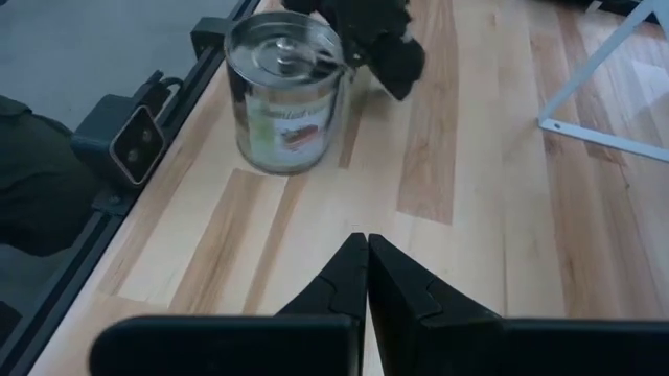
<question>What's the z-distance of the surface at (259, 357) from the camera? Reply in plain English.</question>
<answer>The distance between the lens and the surface at (259, 357) is 3.5cm.</answer>
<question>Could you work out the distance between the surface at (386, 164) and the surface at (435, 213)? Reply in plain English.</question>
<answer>The 3D distance between the surface at (386, 164) and the surface at (435, 213) comes to 5.7cm.</answer>
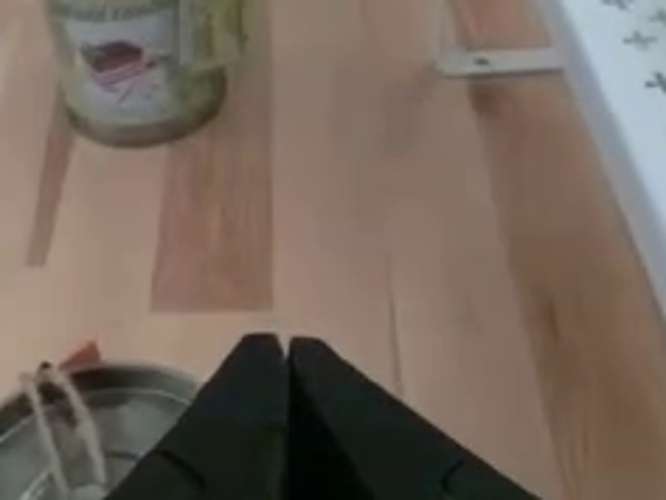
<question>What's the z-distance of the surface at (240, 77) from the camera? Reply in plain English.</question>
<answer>The distance between the lens and the surface at (240, 77) is 43.5cm.</answer>
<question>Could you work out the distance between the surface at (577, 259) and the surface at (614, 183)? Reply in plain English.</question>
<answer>The 3D distance between the surface at (577, 259) and the surface at (614, 183) comes to 16.4cm.</answer>
